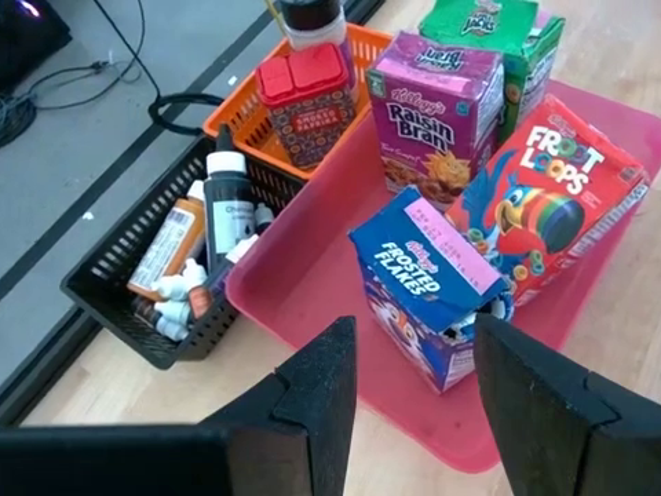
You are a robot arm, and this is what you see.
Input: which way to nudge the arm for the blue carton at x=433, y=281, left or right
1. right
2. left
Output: 1. right
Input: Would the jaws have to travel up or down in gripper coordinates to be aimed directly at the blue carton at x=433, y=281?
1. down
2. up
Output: 1. down
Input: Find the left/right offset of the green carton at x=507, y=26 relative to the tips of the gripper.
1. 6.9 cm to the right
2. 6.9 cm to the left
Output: 1. 6.9 cm to the right
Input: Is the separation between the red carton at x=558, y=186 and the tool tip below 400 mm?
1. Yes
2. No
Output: 1. Yes
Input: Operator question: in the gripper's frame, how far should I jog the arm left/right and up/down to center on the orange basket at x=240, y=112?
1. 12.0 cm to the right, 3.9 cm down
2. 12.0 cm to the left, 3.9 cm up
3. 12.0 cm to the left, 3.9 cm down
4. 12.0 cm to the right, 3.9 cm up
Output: 2. 12.0 cm to the left, 3.9 cm up
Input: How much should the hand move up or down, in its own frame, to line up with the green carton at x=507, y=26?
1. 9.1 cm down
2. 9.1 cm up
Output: 2. 9.1 cm up
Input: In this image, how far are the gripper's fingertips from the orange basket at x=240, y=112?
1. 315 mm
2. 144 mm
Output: 1. 315 mm
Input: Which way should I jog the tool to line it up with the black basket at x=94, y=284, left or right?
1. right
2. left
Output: 2. left
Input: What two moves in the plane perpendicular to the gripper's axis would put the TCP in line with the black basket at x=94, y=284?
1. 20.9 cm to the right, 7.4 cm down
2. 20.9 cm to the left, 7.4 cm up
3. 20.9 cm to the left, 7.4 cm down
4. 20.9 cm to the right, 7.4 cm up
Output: 3. 20.9 cm to the left, 7.4 cm down
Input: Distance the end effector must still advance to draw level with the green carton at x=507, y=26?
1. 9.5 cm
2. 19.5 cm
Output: 2. 19.5 cm
